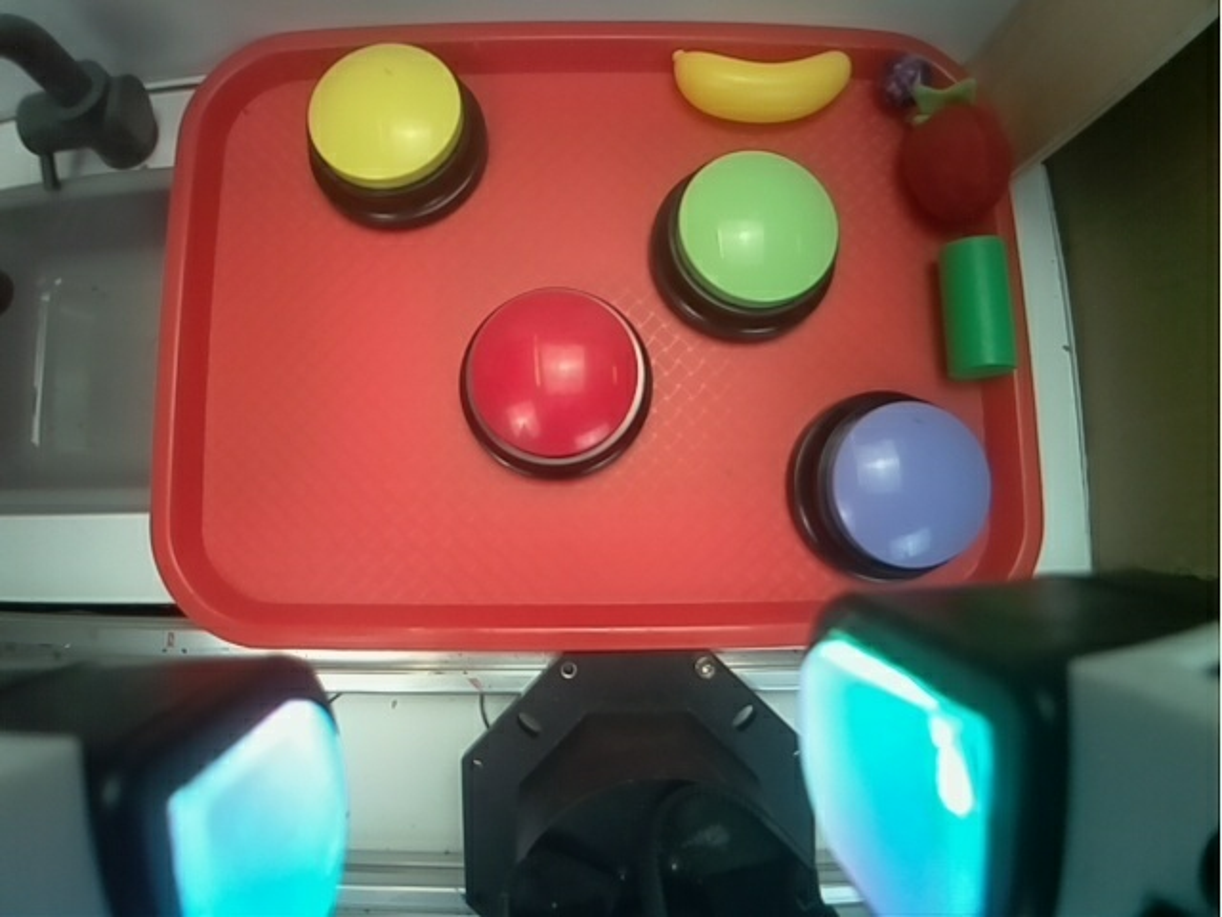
Hey, how wide's the yellow button located at (x=388, y=104)? Reply in plain English.
=> To fit around the yellow button located at (x=388, y=104), the fingers should spread 7.0cm.
Looking at this photo, what's the depth of the yellow button located at (x=388, y=104)? Reply in plain English.
=> The yellow button located at (x=388, y=104) is at a depth of 27.1cm.
